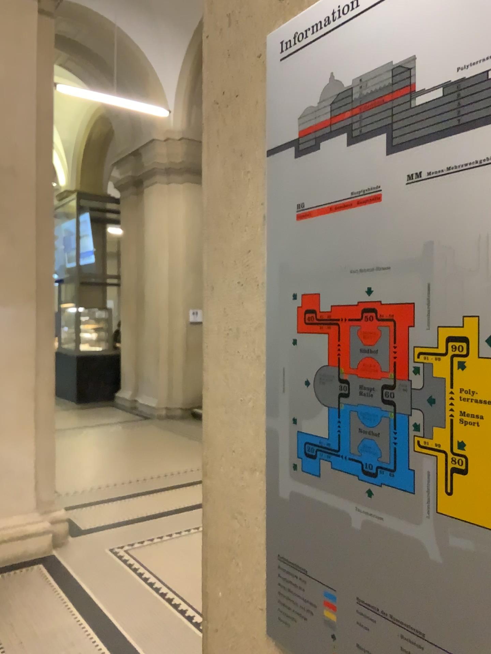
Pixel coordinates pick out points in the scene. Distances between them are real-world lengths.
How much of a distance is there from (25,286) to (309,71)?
138 inches

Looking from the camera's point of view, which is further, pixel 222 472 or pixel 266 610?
pixel 222 472

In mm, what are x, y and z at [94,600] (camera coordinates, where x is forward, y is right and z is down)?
(3203, -873, 1635)

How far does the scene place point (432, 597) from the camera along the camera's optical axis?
1.94ft

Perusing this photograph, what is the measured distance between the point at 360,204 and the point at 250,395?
36cm

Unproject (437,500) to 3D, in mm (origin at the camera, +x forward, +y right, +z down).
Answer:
(583, 204, 192)

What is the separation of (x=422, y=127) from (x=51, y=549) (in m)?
4.06

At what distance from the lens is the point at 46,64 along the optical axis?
407 centimetres

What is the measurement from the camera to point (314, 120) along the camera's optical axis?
0.74m

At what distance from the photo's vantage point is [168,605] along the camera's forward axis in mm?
3158

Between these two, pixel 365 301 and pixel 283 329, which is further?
pixel 283 329

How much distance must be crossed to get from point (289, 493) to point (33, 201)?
3633 mm

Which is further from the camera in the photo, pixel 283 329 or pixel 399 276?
pixel 283 329

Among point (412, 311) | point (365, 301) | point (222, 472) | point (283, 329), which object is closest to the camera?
point (412, 311)

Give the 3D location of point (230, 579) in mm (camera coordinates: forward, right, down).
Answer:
(929, -24, 440)

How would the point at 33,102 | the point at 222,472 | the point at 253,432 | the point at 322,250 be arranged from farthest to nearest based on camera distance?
the point at 33,102, the point at 222,472, the point at 253,432, the point at 322,250

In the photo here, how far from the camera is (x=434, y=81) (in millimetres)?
586

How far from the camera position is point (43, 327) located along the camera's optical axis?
13.1 feet

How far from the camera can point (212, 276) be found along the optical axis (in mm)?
971

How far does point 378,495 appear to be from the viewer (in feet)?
2.14

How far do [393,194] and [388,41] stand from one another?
179mm

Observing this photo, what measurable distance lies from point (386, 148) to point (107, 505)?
15.1 ft

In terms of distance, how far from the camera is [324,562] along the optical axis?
724 mm
